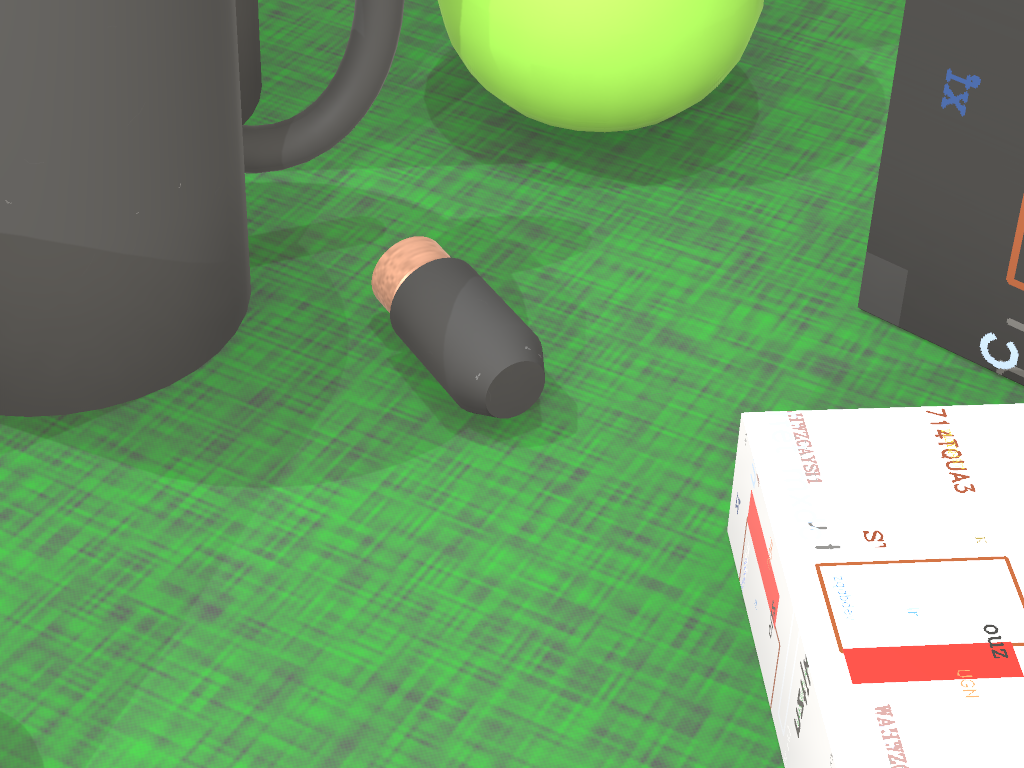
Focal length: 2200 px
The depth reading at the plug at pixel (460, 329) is 0.42 metres.
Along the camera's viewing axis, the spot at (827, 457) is 0.38 metres out.
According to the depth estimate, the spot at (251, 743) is 0.36 metres from the camera.
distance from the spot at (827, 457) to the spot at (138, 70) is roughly 0.14 metres
